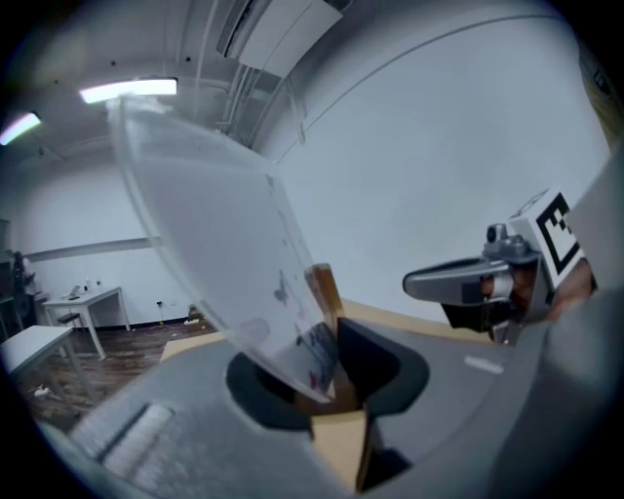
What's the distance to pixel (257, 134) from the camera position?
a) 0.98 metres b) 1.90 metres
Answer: b
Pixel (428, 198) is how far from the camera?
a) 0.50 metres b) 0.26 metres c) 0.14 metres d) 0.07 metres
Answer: a
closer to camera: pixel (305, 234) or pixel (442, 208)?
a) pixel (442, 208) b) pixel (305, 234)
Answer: a
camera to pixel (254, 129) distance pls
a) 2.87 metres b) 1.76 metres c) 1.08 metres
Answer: b
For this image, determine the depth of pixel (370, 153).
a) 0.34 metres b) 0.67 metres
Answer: b
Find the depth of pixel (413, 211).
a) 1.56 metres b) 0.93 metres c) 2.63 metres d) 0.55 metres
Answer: d
